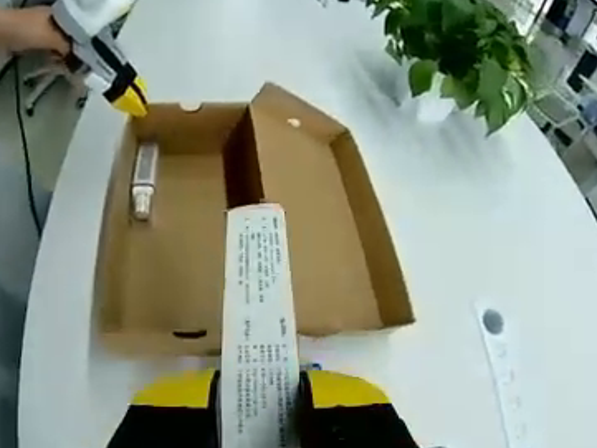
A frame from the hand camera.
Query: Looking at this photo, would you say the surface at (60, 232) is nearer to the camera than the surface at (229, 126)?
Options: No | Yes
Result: Yes
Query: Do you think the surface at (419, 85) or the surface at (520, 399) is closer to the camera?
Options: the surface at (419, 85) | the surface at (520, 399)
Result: the surface at (520, 399)
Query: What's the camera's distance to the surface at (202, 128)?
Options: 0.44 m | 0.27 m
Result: 0.44 m
